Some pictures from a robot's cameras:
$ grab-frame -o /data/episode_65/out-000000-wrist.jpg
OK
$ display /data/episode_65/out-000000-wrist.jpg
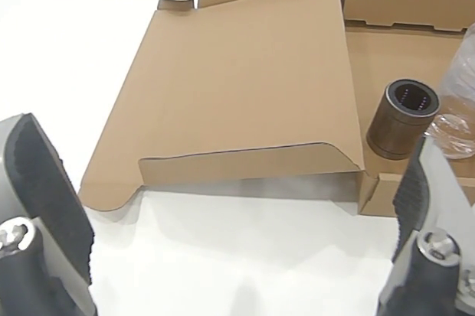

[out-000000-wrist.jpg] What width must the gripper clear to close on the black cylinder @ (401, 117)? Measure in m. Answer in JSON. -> {"estimate_m": 0.047}
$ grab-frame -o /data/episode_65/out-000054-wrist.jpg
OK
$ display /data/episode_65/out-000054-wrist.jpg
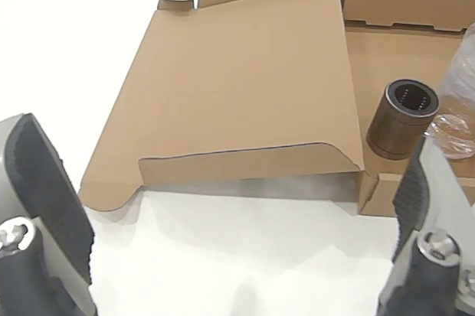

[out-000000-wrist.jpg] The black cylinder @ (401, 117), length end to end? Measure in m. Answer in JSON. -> {"estimate_m": 0.083}
